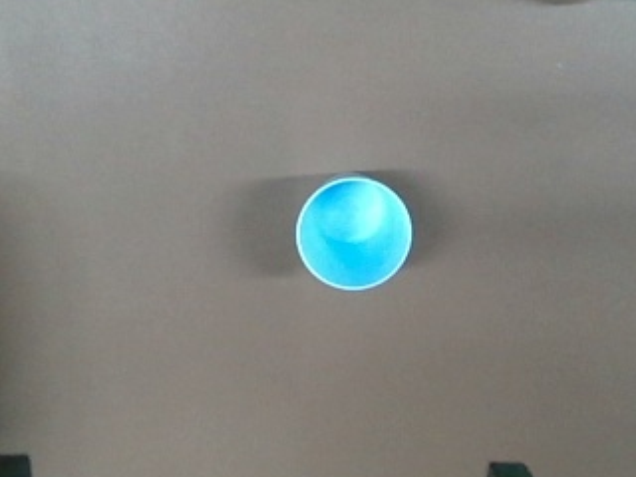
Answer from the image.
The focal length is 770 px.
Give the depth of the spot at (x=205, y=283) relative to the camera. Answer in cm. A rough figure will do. 60 cm
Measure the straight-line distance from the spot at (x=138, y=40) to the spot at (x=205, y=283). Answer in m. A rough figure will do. 0.19 m
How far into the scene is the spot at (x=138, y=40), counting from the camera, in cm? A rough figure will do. 56 cm
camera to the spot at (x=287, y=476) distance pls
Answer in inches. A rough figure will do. 25 in
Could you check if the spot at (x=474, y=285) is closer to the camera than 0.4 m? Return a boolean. false
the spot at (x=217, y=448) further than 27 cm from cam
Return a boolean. true
